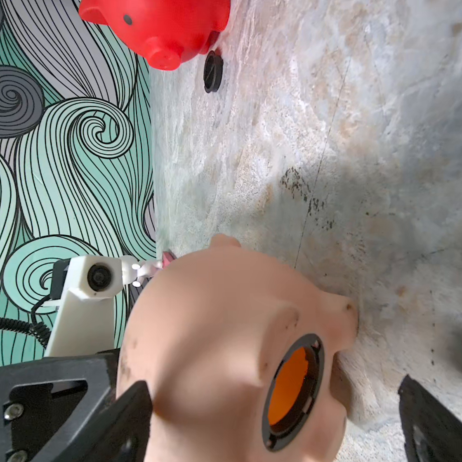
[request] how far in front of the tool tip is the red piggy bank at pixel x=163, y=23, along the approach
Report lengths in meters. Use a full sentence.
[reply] The along-axis distance from the fingertips to the red piggy bank at pixel x=163, y=23 works out to 0.206 m.
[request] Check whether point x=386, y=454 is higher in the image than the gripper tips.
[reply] No.
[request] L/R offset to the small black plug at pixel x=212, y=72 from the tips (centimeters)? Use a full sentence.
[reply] Lining my fingers up with the small black plug at pixel x=212, y=72 takes a sideways move of 5.9 cm left.
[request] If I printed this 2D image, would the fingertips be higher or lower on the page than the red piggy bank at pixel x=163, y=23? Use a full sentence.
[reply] The fingertips are lower in the 2D image.
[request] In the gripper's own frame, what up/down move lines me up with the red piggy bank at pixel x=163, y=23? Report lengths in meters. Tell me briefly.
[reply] Go 0.132 m up.
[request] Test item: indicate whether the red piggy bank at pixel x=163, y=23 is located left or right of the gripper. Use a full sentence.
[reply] With respect to the fingers, the red piggy bank at pixel x=163, y=23 is located on the left.
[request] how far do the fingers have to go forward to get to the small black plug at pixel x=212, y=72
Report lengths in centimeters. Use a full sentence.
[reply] To be level with the small black plug at pixel x=212, y=72, the gripper must still advance 24.6 cm.
